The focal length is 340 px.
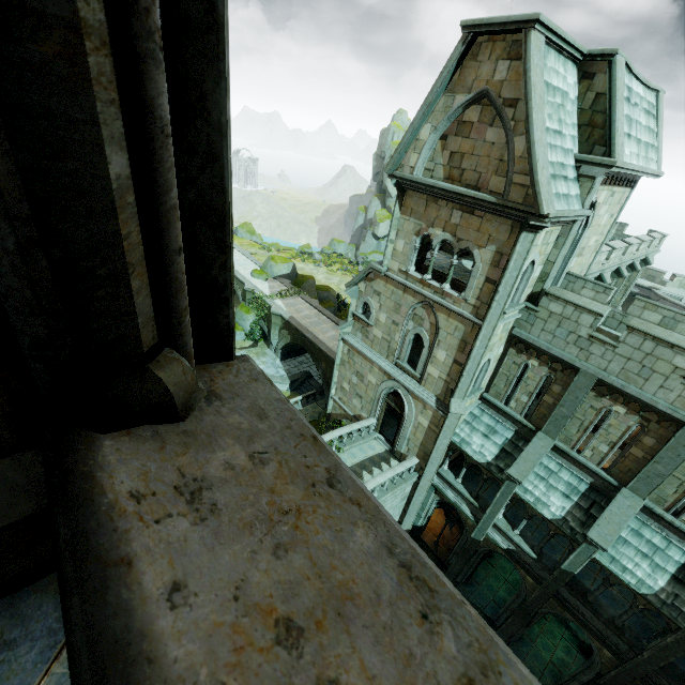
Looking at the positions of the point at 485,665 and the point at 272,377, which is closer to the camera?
the point at 485,665

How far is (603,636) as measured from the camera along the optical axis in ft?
44.0

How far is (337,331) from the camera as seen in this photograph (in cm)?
2889

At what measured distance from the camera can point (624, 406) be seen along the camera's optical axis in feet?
40.0

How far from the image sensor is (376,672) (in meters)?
0.65

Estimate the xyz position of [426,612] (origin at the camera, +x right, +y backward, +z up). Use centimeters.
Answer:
(19, -77, -61)

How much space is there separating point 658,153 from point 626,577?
16.7 m

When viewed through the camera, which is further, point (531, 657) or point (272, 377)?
point (272, 377)

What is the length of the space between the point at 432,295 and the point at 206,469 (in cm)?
1421

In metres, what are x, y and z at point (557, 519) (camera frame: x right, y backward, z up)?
(8.60, -13.73, -7.10)

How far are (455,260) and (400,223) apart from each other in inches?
124

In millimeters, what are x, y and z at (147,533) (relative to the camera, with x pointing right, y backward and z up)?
(-429, -752, -420)

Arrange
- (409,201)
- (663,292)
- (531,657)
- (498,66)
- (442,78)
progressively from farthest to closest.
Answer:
(663,292) > (531,657) > (409,201) > (442,78) > (498,66)

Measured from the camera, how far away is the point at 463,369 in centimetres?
1395

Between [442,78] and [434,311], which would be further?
[434,311]

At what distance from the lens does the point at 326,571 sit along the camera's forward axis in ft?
2.60

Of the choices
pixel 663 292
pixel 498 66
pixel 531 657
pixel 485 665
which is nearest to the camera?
pixel 485 665

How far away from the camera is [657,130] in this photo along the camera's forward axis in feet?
46.4

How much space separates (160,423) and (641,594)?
17602 millimetres

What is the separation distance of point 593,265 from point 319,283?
116 feet

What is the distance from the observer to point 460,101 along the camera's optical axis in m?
11.3

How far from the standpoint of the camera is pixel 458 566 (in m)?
18.1

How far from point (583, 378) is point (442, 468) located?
837 centimetres
